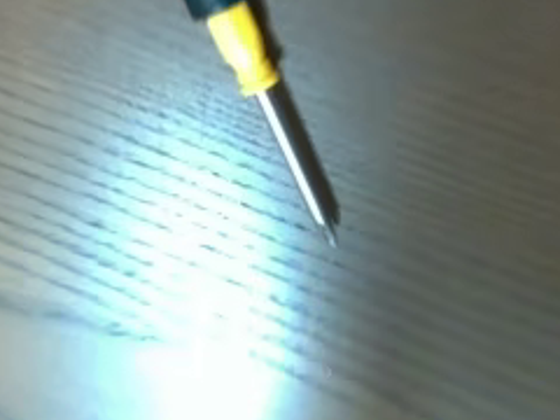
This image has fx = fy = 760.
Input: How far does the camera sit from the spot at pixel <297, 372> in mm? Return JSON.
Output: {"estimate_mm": 252}
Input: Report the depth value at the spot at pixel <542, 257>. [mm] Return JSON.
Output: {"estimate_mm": 235}
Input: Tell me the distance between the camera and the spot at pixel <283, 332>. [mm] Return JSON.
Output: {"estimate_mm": 246}
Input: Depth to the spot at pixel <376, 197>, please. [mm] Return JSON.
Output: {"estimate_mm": 228}
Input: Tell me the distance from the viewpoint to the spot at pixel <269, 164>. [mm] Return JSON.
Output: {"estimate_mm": 224}
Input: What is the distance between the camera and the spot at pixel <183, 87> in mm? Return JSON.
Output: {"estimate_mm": 216}
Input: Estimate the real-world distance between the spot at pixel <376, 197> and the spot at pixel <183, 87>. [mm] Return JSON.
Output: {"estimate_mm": 63}
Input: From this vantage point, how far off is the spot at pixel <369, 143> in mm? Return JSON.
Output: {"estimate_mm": 222}
